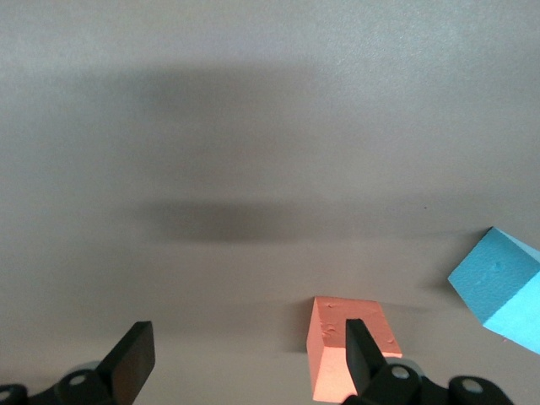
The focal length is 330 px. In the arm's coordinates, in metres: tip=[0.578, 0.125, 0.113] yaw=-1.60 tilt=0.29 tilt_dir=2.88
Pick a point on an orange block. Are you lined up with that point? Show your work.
Orange block: at (332, 386)
Spot straight below the gripper: (266, 221)
Offset right in the picture ≈ 0.055 m
Offset up in the picture ≈ -0.116 m
Picture right, in the arm's axes = (cos(yaw), sin(yaw)) = (cos(-1.60), sin(-1.60)) = (-0.029, -1.000)
Picture up, in the arm's axes = (-sin(yaw), cos(yaw)) = (1.000, -0.029)
Move = offset right × picture right + offset up × picture up = 0.055 × (-0.029, -1.000) + (-0.116) × (1.000, -0.029) = (-0.118, -0.052) m
New position = tip + move = (0.578, 0.125) + (-0.118, -0.052) = (0.460, 0.073) m
Distance to move = √((-0.118)² + (-0.052)²) = 0.129 m
Lined up (within 0.02 m)? 0.129 ≥ 0.02, so no
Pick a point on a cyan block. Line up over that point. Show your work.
Cyan block: at (495, 280)
Spot straight below the gripper: (266, 221)
Offset right in the picture ≈ 0.173 m
Offset up in the picture ≈ -0.029 m
Picture right, in the arm's axes = (cos(yaw), sin(yaw)) = (cos(-1.60), sin(-1.60)) = (-0.029, -1.000)
Picture up, in the arm's axes = (-sin(yaw), cos(yaw)) = (1.000, -0.029)
Move = offset right × picture right + offset up × picture up = 0.173 × (-0.029, -1.000) + (-0.029) × (1.000, -0.029) = (-0.034, -0.172) m
New position = tip + move = (0.578, 0.125) + (-0.034, -0.172) = (0.544, -0.047) m
Distance to move = √((-0.034)² + (-0.172)²) = 0.175 m
Lined up before moving (within 0.02 m)? 0.175 ≥ 0.02, so no
